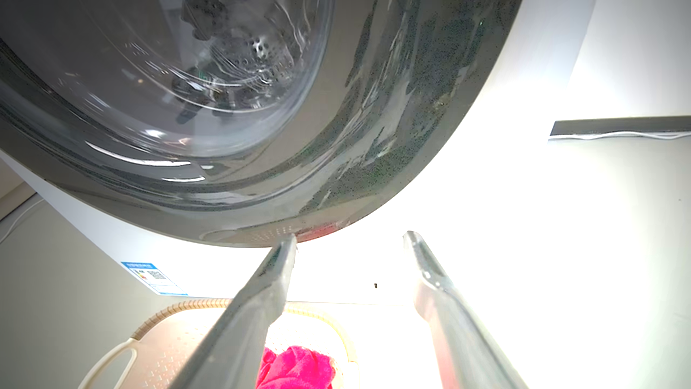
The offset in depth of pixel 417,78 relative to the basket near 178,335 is -17.8 centimetres.
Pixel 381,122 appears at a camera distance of 20.1 centimetres.
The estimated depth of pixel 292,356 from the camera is 33.2 centimetres.
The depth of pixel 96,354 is 45.6 centimetres.
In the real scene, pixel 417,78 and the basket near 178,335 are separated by 42.0 centimetres, point to point.
